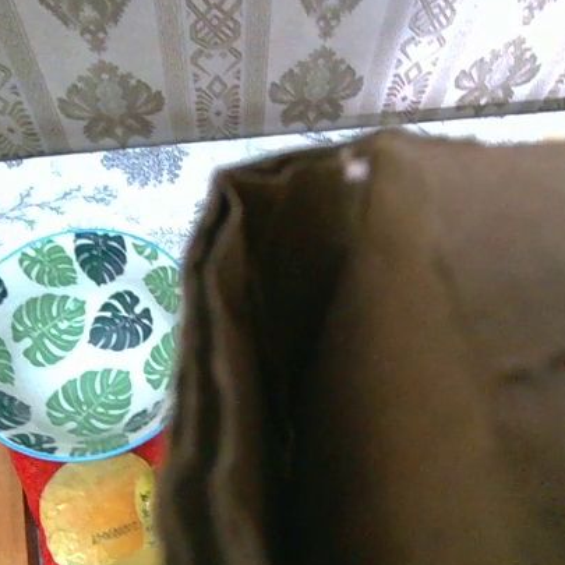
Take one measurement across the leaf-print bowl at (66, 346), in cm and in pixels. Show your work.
Real span ≈ 12.0 cm
Edges: (54, 460), (76, 230)
Span in the image = √((76 − 54)² + (460 − 230)²) = 231 px
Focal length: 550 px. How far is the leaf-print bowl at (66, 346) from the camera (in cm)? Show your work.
Distance from the camera = focal length × real span / span in the image = 550 × 12.0 / 231 = 28.6 cm
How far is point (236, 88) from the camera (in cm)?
37.2
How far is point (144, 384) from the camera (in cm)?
30.6
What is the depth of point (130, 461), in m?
0.282
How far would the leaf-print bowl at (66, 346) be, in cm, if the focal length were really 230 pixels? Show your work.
Distance from the camera = focal length × real span / span in the image = 230 × 12.0 / 231 = 11.9 cm
